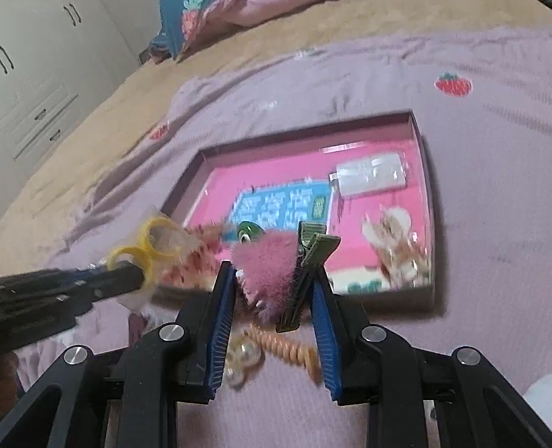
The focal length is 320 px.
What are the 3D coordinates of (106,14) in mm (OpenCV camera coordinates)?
(-1566, -1879, 2163)

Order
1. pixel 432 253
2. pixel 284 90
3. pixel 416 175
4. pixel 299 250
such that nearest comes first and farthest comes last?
pixel 299 250
pixel 432 253
pixel 416 175
pixel 284 90

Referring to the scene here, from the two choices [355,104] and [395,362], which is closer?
[395,362]

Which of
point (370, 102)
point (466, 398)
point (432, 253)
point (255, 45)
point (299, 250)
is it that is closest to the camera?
point (466, 398)

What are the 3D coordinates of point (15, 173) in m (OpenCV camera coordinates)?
(-1.784, -0.294, 1.641)

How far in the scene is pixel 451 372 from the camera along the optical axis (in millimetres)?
64

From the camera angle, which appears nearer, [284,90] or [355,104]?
[355,104]

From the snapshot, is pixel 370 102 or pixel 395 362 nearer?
pixel 395 362

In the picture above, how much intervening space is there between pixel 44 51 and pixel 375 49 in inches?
97.75

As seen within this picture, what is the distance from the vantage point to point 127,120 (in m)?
0.933

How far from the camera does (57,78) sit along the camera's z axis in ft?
6.094

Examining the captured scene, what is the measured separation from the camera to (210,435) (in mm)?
216

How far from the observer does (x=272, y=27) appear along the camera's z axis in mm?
1045

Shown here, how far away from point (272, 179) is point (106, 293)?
259mm

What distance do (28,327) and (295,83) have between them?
0.566m

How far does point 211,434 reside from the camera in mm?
216

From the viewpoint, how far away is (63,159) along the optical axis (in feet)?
3.250

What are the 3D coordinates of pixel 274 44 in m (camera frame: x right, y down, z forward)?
(-0.003, -0.534, 0.849)

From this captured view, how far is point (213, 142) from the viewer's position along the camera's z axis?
521 mm

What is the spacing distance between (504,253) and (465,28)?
57.6 cm

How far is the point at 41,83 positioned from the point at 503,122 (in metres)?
2.648

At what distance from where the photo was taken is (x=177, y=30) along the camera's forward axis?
1196 mm

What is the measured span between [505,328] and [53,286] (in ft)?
1.064
